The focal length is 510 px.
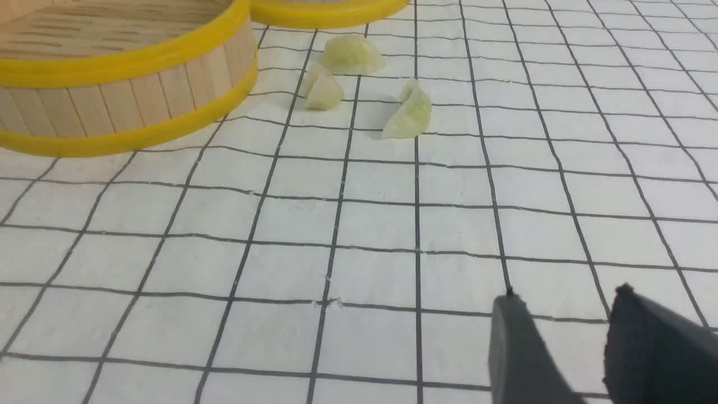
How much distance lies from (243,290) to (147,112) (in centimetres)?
16.1

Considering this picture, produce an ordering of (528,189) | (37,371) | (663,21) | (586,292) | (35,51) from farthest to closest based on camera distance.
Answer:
(663,21) > (35,51) > (528,189) > (586,292) > (37,371)

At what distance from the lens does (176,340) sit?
24.9 centimetres

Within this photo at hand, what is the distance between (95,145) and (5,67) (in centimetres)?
6.8

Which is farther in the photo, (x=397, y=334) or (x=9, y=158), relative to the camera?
(x=9, y=158)

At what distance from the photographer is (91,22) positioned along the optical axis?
1.459 ft

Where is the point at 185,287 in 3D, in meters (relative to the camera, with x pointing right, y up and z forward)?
(-0.098, -0.040, 0.272)

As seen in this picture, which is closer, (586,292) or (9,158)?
(586,292)

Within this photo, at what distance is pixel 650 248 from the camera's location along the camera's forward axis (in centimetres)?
30.0

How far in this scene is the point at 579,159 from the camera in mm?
364

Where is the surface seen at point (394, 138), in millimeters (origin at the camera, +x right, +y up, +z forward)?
(19, 55, 380)

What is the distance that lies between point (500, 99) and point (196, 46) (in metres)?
0.239

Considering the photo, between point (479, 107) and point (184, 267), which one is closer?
point (184, 267)

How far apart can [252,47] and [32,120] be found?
16.9cm

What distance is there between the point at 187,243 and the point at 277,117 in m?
0.140

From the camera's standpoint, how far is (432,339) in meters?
0.251

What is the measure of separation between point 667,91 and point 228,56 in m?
0.365

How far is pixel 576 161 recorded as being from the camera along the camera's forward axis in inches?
14.25

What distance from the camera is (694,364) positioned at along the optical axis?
83 millimetres

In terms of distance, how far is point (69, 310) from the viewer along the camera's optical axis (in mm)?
261

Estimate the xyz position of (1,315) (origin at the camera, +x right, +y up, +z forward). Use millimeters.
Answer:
(-186, -52, 258)

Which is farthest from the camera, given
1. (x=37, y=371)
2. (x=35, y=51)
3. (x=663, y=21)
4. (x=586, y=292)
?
(x=663, y=21)

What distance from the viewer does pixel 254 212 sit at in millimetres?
317
